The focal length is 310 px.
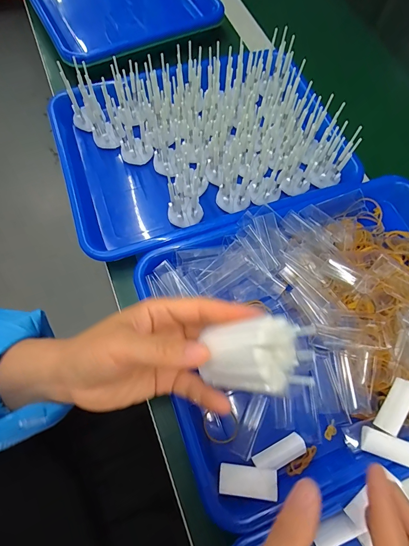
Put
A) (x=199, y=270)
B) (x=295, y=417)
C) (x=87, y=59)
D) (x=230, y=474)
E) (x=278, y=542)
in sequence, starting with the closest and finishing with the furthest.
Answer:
(x=278, y=542) → (x=230, y=474) → (x=295, y=417) → (x=199, y=270) → (x=87, y=59)

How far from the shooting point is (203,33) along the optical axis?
46.7 cm

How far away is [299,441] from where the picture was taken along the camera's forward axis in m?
0.264

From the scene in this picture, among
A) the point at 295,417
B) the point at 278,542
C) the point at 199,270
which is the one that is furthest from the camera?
the point at 199,270

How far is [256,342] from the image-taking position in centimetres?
17.6

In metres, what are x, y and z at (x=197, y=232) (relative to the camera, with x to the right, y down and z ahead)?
(-0.007, -0.042, 0.327)

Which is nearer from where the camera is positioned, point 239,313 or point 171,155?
point 239,313

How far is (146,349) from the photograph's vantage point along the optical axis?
193 mm

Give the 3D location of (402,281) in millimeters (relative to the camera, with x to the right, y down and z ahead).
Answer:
(191, 9, 302)

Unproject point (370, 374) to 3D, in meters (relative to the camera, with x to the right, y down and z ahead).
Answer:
(0.153, 0.094, 0.290)

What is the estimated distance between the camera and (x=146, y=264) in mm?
316

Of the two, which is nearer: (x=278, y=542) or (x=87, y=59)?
(x=278, y=542)

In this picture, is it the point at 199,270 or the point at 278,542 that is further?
the point at 199,270

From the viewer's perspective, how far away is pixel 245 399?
0.961 ft

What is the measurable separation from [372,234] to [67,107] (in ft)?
1.303

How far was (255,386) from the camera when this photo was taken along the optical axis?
0.592 ft

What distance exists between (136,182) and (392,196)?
0.996 feet

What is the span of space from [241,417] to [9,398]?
19.0 cm

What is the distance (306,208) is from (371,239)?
3.22 inches

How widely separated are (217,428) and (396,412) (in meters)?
0.149

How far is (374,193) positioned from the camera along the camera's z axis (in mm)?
366

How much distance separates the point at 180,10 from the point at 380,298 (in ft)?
2.471

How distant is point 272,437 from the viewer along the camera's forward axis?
0.277m
